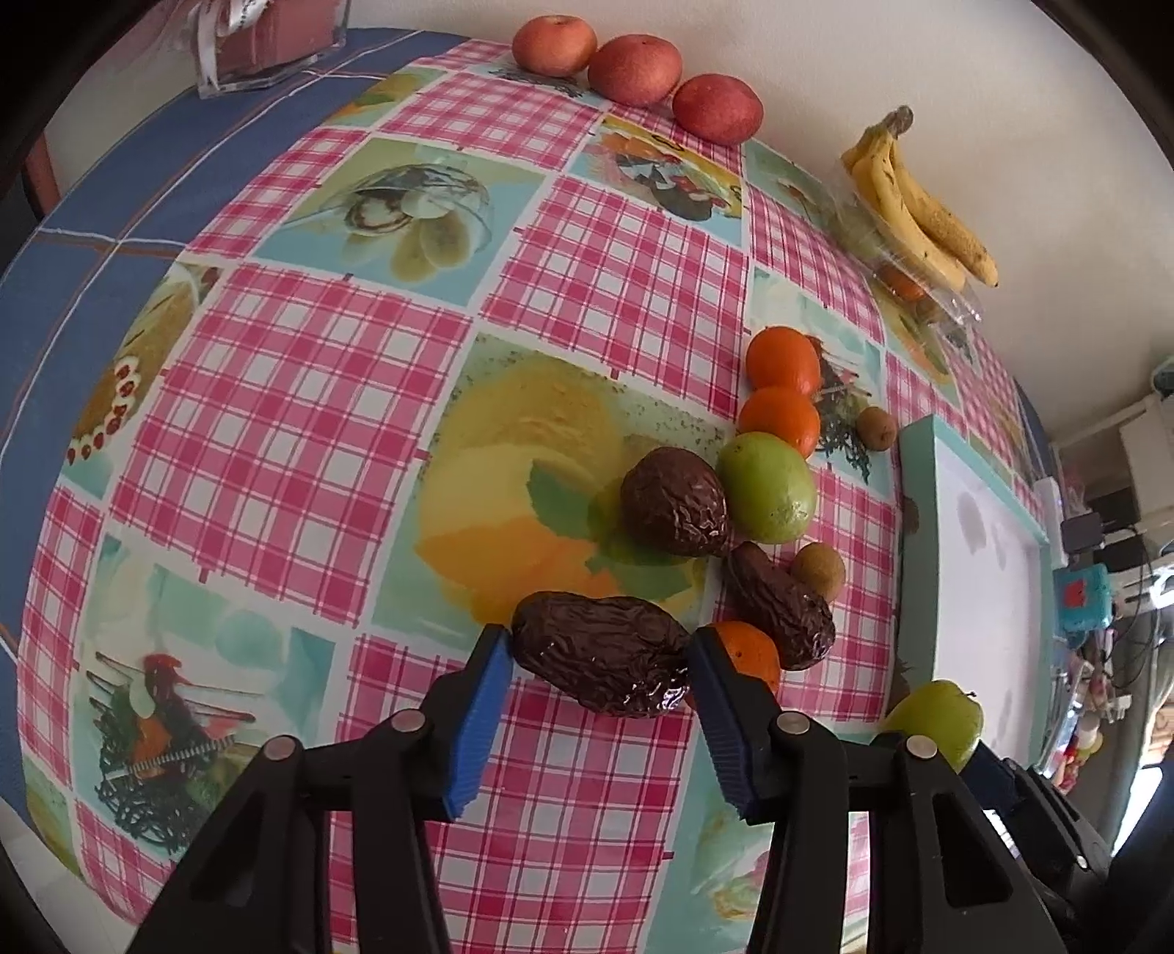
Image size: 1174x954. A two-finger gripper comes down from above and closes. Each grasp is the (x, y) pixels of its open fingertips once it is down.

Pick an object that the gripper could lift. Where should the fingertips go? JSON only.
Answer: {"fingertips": [[864, 402], [883, 464]]}

